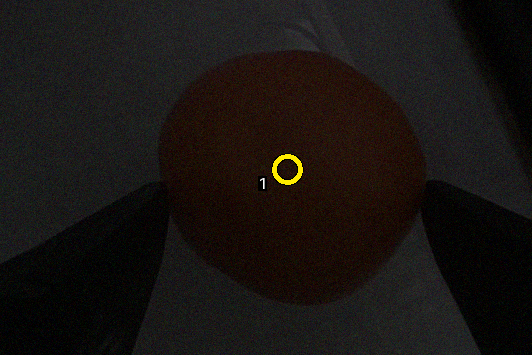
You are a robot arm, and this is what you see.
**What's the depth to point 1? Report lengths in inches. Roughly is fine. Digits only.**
4

